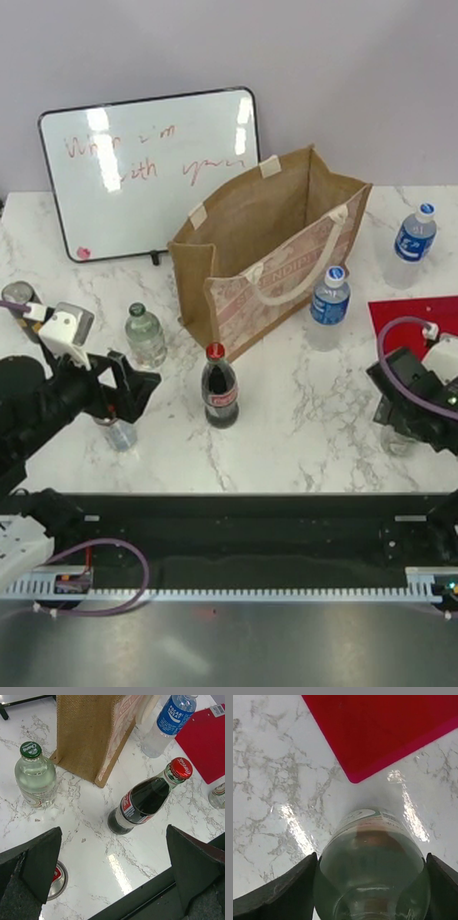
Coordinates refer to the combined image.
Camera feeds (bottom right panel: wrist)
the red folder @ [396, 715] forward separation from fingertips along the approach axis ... 13 cm
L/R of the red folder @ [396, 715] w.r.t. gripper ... right
